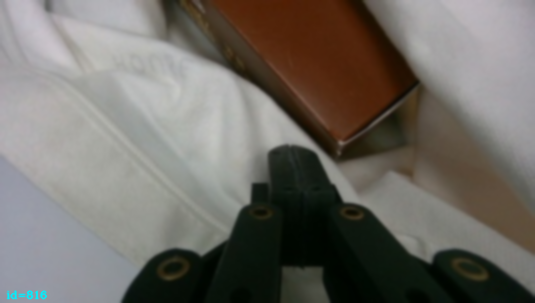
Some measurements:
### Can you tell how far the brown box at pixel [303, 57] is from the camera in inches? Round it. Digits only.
4

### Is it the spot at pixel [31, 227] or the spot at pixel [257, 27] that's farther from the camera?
spot at pixel [31, 227]

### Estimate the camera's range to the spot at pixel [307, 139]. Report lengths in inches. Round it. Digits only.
4

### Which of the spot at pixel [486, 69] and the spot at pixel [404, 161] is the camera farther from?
spot at pixel [404, 161]

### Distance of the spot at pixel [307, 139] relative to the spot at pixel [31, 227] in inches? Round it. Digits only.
6

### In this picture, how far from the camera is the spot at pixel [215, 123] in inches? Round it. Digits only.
4

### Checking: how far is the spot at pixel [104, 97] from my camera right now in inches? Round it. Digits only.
4

